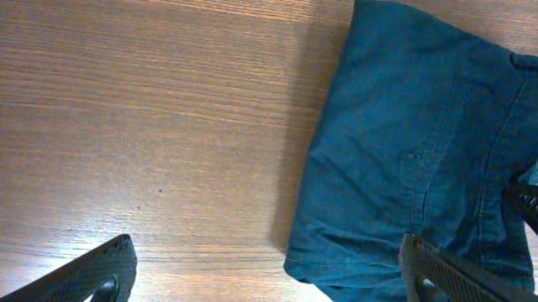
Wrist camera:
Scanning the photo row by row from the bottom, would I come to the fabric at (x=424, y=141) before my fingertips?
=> no
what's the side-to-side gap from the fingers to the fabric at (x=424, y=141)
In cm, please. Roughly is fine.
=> right by 14
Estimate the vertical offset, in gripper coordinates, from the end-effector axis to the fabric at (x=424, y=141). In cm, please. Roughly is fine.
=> down by 3
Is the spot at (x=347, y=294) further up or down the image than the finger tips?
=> down
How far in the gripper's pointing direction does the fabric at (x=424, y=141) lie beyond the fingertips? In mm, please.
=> 155
